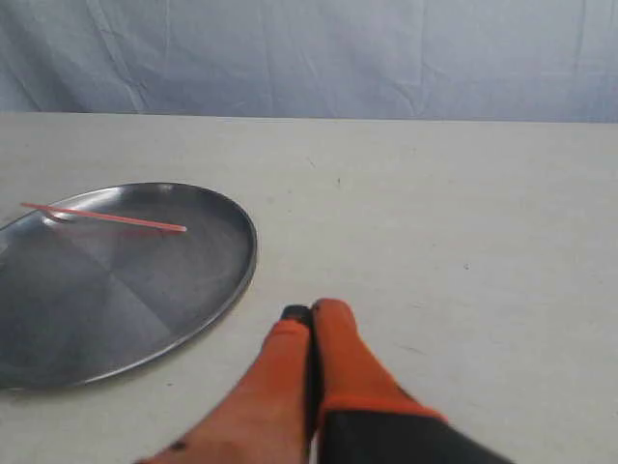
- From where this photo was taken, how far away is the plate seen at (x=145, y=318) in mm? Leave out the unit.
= 356
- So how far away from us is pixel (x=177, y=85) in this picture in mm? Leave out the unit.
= 793
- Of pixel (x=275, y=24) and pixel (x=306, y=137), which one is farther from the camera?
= pixel (x=275, y=24)
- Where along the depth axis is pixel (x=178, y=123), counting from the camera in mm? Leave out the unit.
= 678
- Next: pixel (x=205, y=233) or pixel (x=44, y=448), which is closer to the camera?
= pixel (x=44, y=448)
